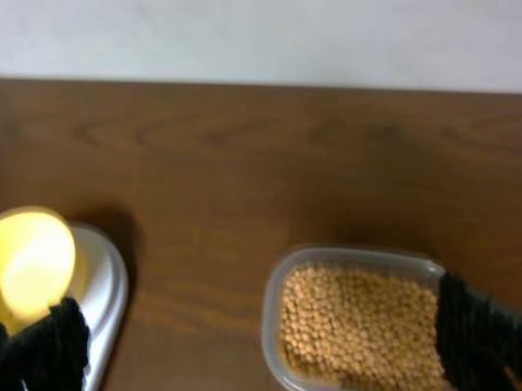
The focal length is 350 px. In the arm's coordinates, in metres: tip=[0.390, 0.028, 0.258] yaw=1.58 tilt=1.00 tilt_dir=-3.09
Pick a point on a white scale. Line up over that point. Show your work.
White scale: at (103, 302)
Spot straight below the gripper: (269, 390)
Offset right in the image ~ -0.154 m
Offset up in the image ~ 0.070 m
Image right, in the arm's axes = (cos(yaw), sin(yaw)) = (cos(1.58), sin(1.58)) = (-0.009, 1.000)
Image up, in the arm's axes = (-sin(yaw), cos(yaw)) = (-1.000, -0.009)
Move = offset right * image right + offset up * image up = -0.154 * (-0.009, 1.000) + 0.070 * (-1.000, -0.009) = (-0.069, -0.155) m
Goal = tip + move = (0.390, 0.028) + (-0.069, -0.155) = (0.321, -0.127) m
Distance to move = sqrt((-0.069)**2 + (-0.155)**2) = 0.170 m
Lined up before the move (within 0.02 m)? 0.170 >= 0.02, so no
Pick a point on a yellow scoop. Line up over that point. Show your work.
Yellow scoop: at (16, 266)
Spot straight below the gripper: (269, 390)
Offset right in the image ~ -0.246 m
Offset up in the image ~ 0.103 m
Image right, in the arm's axes = (cos(yaw), sin(yaw)) = (cos(1.58), sin(1.58)) = (-0.009, 1.000)
Image up, in the arm's axes = (-sin(yaw), cos(yaw)) = (-1.000, -0.009)
Move = offset right * image right + offset up * image up = -0.246 * (-0.009, 1.000) + 0.103 * (-1.000, -0.009) = (-0.101, -0.247) m
Goal = tip + move = (0.390, 0.028) + (-0.101, -0.247) = (0.289, -0.219) m
Distance to move = sqrt((-0.101)**2 + (-0.247)**2) = 0.267 m
Lined up before the move (within 0.02 m)? 0.267 >= 0.02, so no
